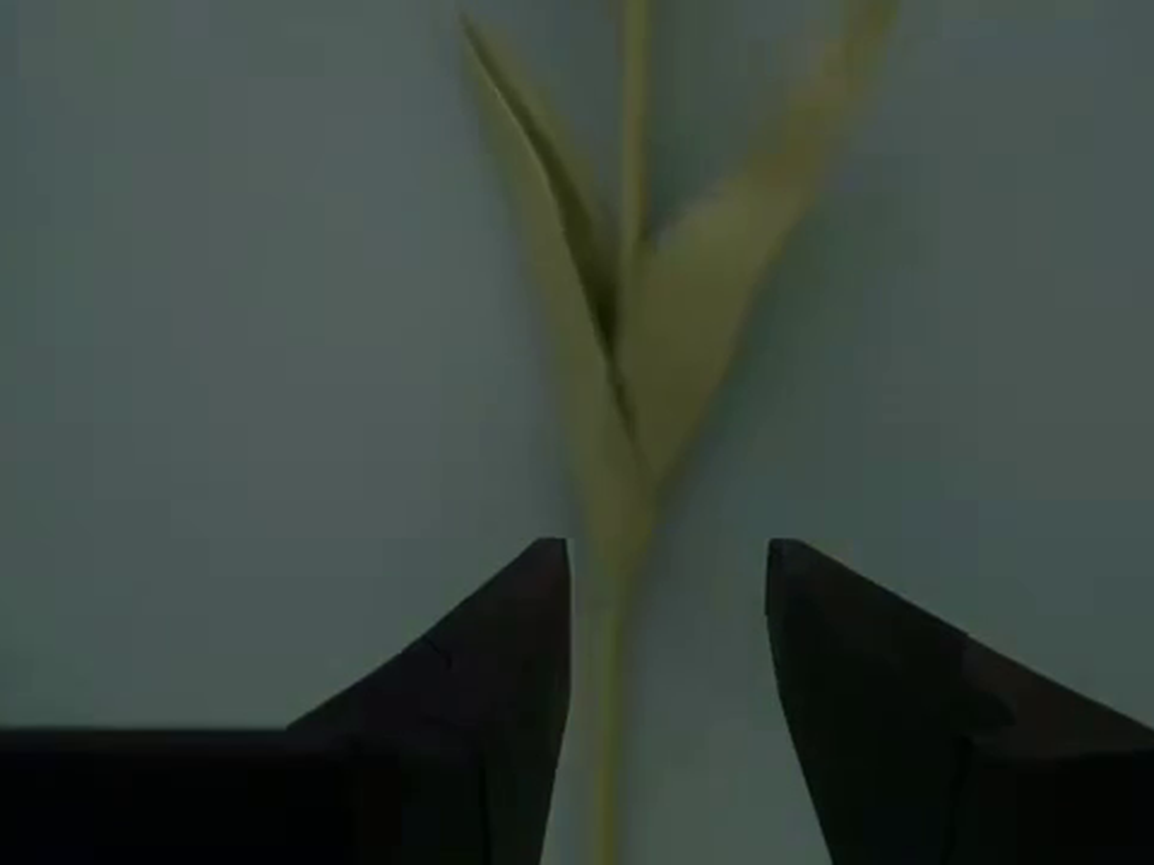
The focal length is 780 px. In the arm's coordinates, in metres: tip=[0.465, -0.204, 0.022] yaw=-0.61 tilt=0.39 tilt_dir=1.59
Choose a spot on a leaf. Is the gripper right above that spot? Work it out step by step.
Leaf: pixel (715, 253)
Spot straight below the gripper: (697, 538)
Gap right in the image: about 0.003 m
Gap up in the image: about 0.048 m
Image right, in the arm's axes = (cos(yaw), sin(yaw)) = (cos(-0.61), sin(-0.61)) = (0.820, -0.573)
Image up, in the arm's axes = (-sin(yaw), cos(yaw)) = (0.573, 0.820)
Move = gap right * image right + gap up * image up = 0.003 * (0.820, -0.573) + 0.048 * (0.573, 0.820) = (0.030, 0.038) m
Target = tip + move = (0.465, -0.204) + (0.030, 0.038) = (0.495, -0.166) m
Distance to move = sqrt(0.030^2 + 0.038^2) = 0.048 m
Lined up (within 0.02 m)? 0.048 >= 0.02, so no
